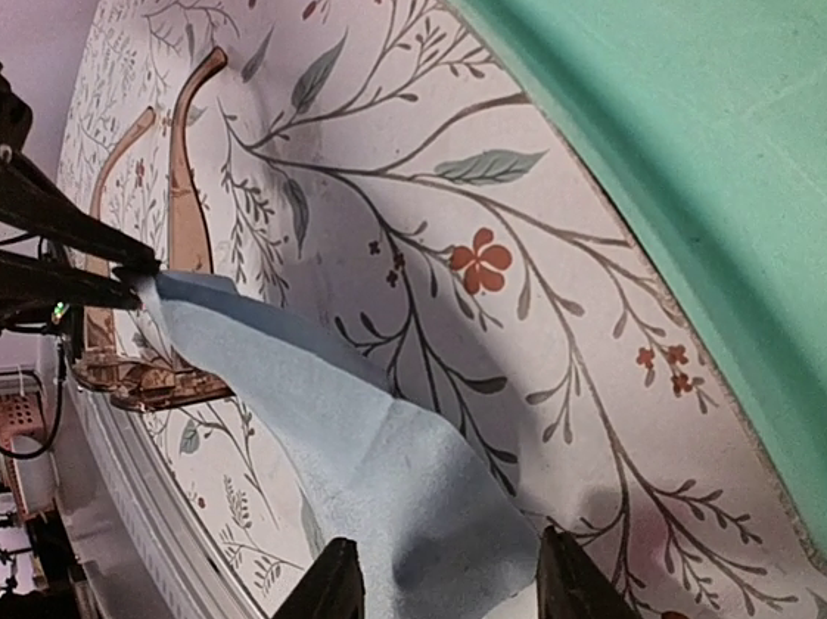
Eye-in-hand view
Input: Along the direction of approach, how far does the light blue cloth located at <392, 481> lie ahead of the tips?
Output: About 0.6 inches along the axis.
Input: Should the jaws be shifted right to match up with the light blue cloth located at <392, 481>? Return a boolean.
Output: False
